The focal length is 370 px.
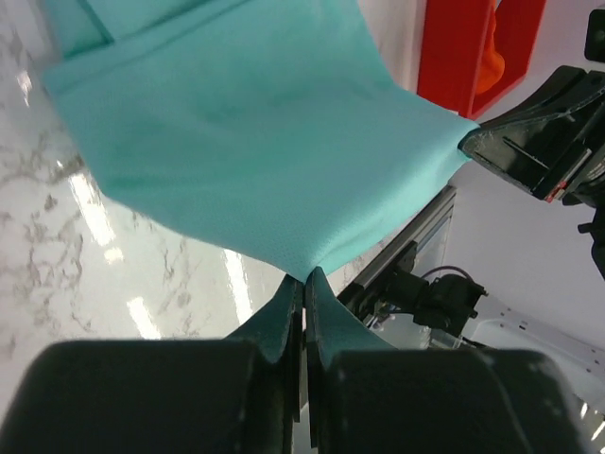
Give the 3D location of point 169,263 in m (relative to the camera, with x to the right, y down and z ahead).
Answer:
(-0.101, 0.026, 0.271)

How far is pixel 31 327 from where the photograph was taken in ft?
0.686

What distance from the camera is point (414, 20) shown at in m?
0.432

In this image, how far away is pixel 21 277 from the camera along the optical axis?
0.643ft

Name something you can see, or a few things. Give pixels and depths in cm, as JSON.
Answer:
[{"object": "teal cloth", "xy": [256, 142], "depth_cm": 21.9}]

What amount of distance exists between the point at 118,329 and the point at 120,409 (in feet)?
0.849

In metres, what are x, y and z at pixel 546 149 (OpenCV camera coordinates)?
(0.194, -0.064, 0.297)

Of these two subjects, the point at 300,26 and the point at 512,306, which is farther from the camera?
the point at 512,306

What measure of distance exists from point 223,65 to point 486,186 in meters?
0.693

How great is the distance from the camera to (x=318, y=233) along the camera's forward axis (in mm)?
157

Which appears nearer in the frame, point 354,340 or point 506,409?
point 506,409

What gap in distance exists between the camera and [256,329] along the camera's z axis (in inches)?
3.34

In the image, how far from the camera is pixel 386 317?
27.06 inches

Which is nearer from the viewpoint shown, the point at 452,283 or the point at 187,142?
the point at 187,142

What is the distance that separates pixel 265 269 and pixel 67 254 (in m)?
0.184

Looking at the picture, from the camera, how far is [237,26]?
24.0 cm

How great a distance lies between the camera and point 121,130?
20.0 centimetres

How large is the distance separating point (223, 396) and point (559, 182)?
1.098 ft
